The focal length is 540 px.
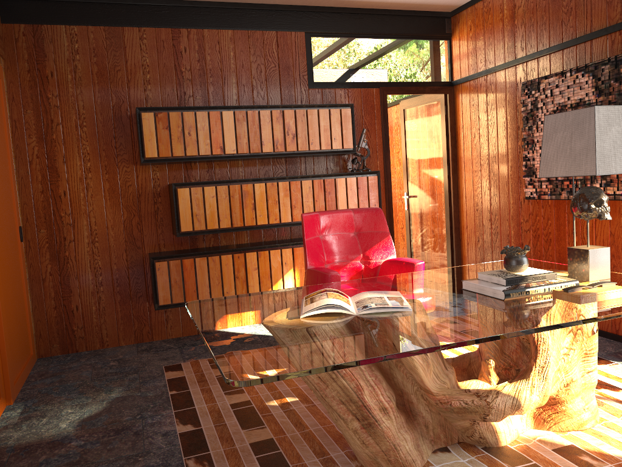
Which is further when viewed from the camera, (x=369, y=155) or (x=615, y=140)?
(x=369, y=155)

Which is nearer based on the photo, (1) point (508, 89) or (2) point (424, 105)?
(1) point (508, 89)

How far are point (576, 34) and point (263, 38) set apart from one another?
228 centimetres

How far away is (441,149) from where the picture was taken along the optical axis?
16.6ft

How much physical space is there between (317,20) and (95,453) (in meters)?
3.56

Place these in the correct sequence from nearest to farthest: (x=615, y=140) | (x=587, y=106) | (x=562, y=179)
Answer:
(x=615, y=140) → (x=587, y=106) → (x=562, y=179)

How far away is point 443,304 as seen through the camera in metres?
2.09

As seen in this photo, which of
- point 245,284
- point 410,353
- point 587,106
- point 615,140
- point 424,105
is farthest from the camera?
point 424,105

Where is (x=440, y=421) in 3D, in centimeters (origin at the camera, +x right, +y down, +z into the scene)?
(53, 77, 222)

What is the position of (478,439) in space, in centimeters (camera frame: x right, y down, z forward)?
(69, 84, 221)

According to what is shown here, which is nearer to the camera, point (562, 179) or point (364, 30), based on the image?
point (562, 179)

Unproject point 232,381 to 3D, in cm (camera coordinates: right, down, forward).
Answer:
(-21, 39, 142)

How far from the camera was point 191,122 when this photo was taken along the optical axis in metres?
3.87

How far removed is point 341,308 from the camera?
2.05 metres

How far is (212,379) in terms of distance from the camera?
3.26m

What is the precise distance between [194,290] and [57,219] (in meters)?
1.12

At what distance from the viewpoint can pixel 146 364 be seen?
11.9 ft

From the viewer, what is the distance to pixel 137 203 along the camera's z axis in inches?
161

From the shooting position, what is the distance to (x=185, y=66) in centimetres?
413

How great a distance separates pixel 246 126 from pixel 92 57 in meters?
1.22

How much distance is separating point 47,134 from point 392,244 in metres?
2.57

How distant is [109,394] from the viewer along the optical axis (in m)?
3.11

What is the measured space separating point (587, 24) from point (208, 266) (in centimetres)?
305
